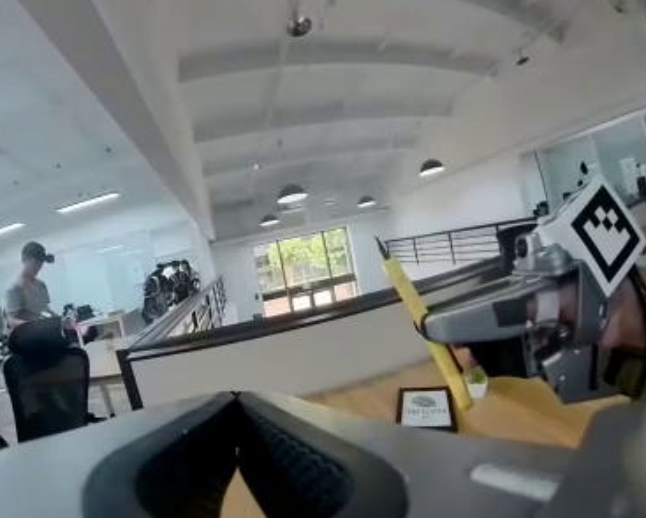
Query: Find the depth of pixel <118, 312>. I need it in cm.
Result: ~384 centimeters
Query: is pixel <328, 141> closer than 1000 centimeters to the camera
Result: Yes
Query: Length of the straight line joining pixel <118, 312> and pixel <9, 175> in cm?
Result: ~324 centimeters
